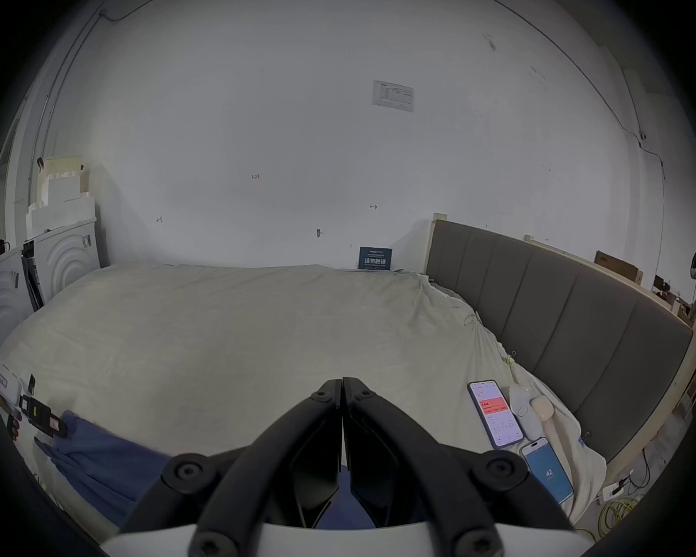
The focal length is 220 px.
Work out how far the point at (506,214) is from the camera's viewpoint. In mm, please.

I'd estimate 1152 mm.

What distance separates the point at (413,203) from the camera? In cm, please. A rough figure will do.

It's 110 cm away.

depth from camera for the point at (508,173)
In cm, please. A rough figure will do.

Approximately 106 cm.

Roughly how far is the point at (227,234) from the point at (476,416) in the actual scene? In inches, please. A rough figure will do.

Around 49 in.

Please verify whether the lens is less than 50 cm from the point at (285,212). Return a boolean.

False

